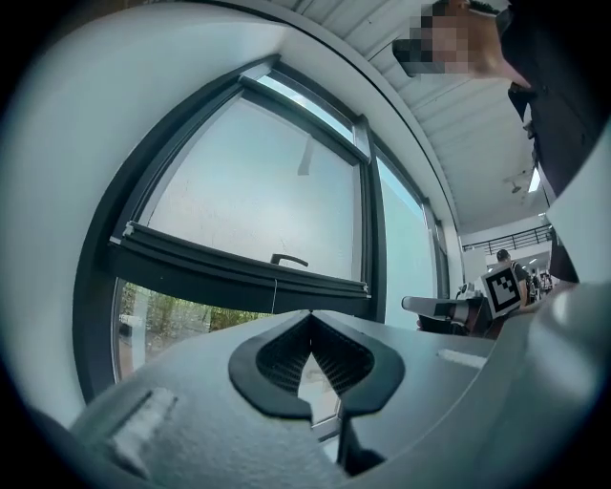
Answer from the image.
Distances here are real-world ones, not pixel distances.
### how far between the spot at pixel <318, 257> and the spot at pixel <211, 261>
Tell me briefly.
Close to 35.4 centimeters.

### Please estimate how far the spot at pixel <429, 149> lies from the spot at pixel <395, 261>. Tell me briefly.
~144.8 centimeters

### closer one? the spot at pixel <429, 149> / the spot at pixel <326, 234>
Tell me briefly.
Going with the spot at pixel <326, 234>.

